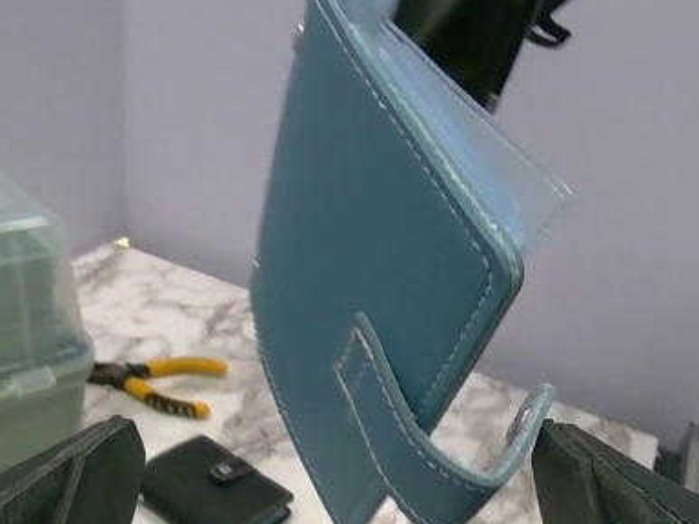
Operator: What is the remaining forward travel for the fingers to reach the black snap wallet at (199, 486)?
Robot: 18.3 cm
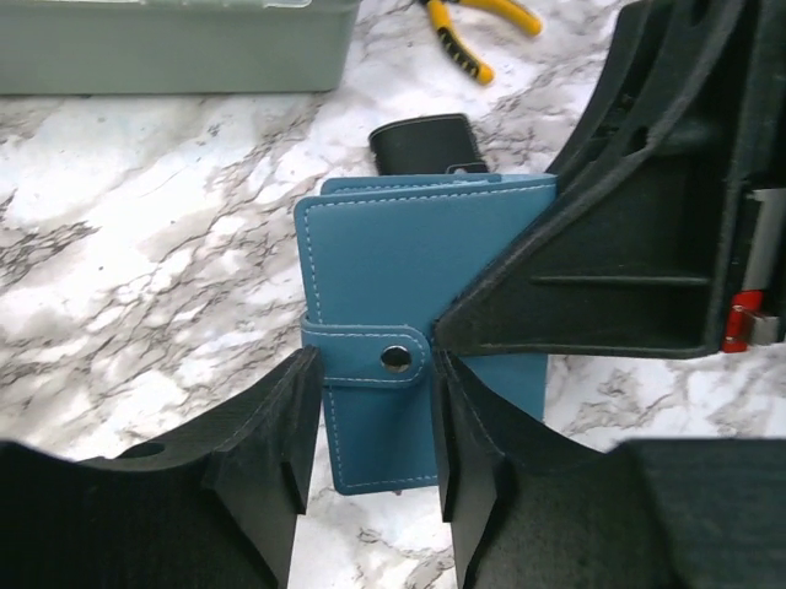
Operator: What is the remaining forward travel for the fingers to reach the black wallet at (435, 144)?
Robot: 22.3 cm
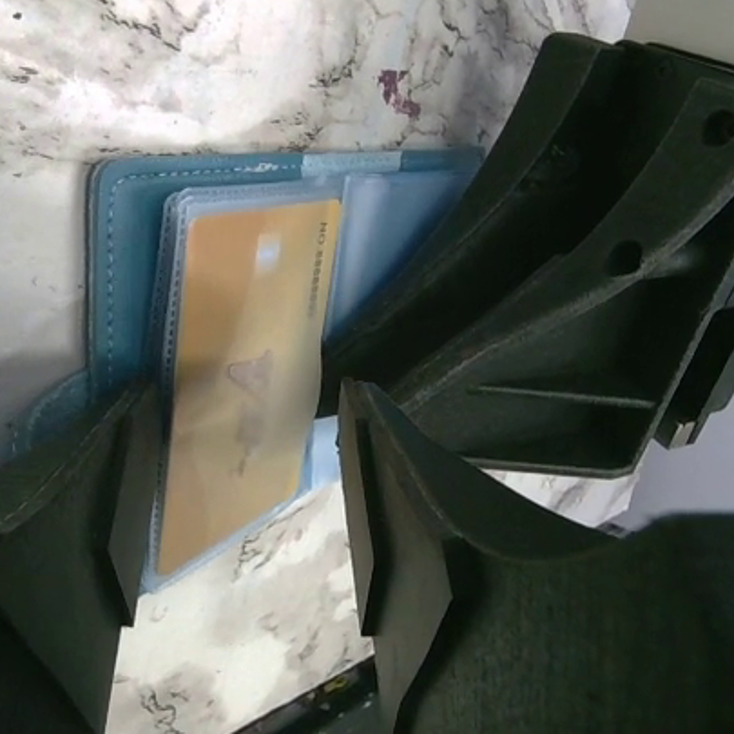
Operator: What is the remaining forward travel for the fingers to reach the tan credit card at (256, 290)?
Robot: 2.6 cm
